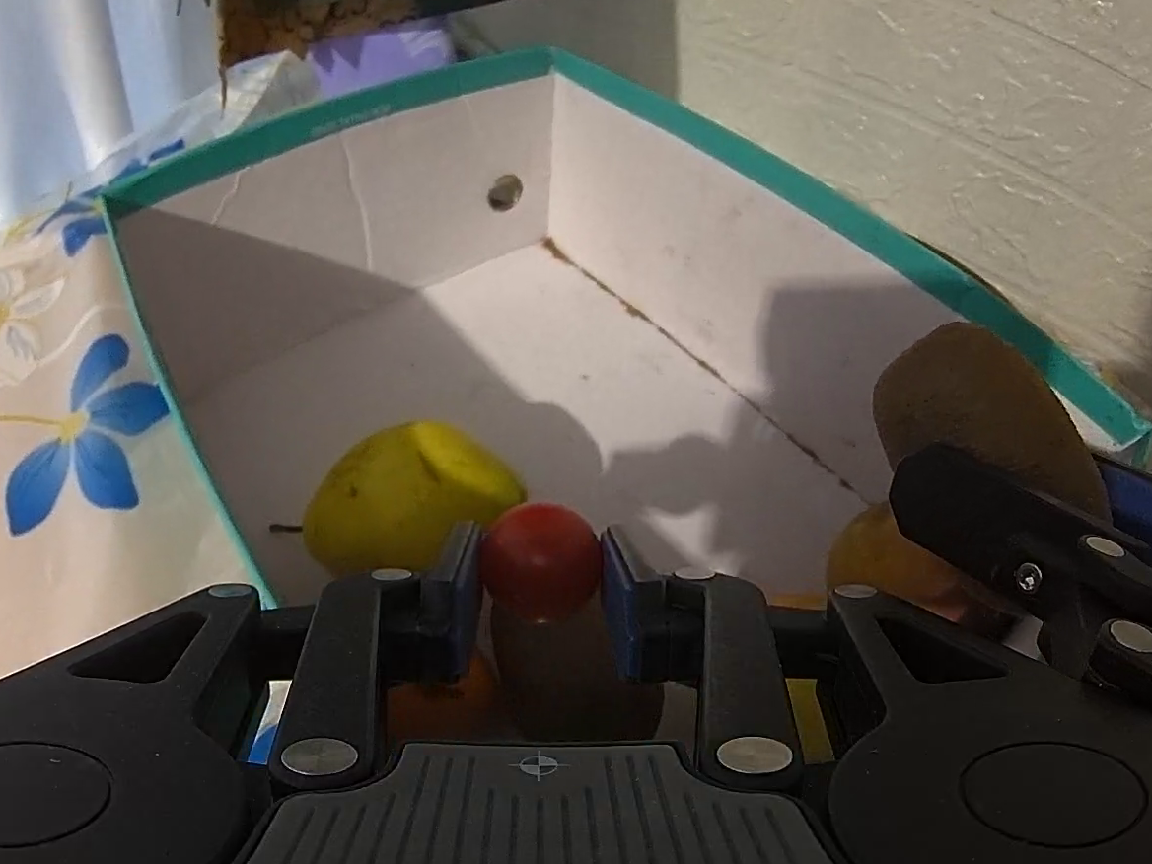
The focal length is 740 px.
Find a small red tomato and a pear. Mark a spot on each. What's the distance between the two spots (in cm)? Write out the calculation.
Small red tomato: at (541, 551), depth ~ 13.4 cm
Pear: at (404, 485), depth ~ 20.6 cm
Gap across the image ~ 3.8 cm
Depth gap = 20.6 - 13.4 = 7.2 cm
Straight-line distance = sqrt(gap across the image**2 + depth gap**2) = sqrt(3.8**2 + 7.2**2) = 8.1 cm
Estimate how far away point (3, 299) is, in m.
0.347
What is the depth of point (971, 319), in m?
0.207
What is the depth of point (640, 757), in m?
0.061
